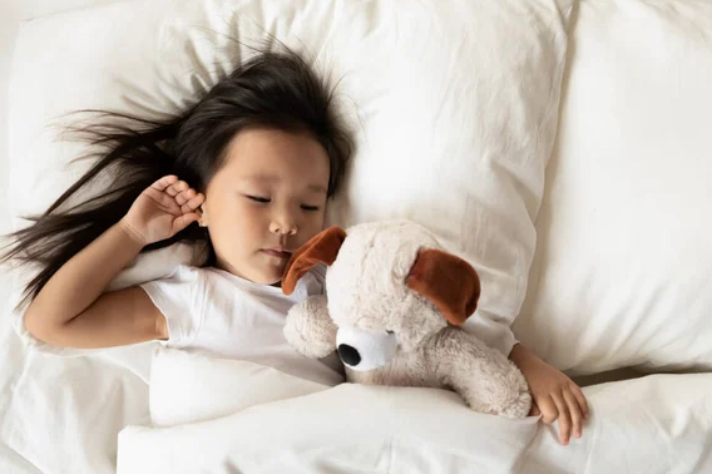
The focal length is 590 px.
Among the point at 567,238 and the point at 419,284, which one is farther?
the point at 567,238

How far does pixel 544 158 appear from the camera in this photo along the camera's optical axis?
0.87m

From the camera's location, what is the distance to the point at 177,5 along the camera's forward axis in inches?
37.6

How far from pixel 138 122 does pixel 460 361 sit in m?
0.63

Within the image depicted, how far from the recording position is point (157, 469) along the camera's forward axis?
75 cm

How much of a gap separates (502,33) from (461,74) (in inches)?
3.5

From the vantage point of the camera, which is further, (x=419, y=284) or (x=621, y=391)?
(x=621, y=391)

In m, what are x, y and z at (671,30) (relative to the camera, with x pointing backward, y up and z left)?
(-0.87, 0.30, -0.47)

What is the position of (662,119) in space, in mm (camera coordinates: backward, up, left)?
(-849, 169, -442)

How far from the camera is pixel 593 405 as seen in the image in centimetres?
81

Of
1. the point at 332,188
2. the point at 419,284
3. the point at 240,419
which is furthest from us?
the point at 332,188

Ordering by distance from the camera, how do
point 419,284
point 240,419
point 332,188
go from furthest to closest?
point 332,188, point 240,419, point 419,284

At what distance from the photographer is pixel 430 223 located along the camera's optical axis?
831 mm

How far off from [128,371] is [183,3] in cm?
62

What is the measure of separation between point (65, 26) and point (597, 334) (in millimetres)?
968

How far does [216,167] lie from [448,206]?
355 millimetres

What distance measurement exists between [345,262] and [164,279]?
1.28 ft

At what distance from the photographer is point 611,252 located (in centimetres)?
86

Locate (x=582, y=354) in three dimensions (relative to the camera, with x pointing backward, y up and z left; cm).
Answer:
(-90, -18, -35)

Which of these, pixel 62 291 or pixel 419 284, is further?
pixel 62 291

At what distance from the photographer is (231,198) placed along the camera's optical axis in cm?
85

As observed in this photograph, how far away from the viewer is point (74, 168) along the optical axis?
3.02ft

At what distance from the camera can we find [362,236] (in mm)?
680
